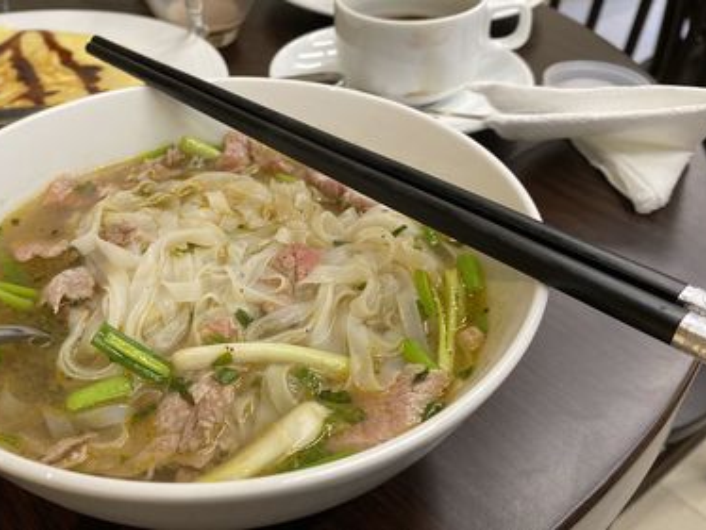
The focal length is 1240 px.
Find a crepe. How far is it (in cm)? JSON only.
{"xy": [19, 66], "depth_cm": 63.7}
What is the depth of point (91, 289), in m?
0.457
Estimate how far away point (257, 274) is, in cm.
45.6
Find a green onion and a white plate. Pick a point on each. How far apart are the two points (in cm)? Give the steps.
Green onion: at (263, 357), depth ≈ 42.3 cm
White plate: at (457, 104), depth ≈ 58.1 cm
Gap across the image ≈ 14.0 cm
Depth gap = 58.1 − 42.3 = 15.8 cm
Straight-line distance = √(gap across the image² + depth gap²) = √(14.0² + 15.8²) = 21.1 cm
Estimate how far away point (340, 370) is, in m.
0.420
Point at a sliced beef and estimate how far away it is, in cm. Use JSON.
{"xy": [391, 410], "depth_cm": 39.7}
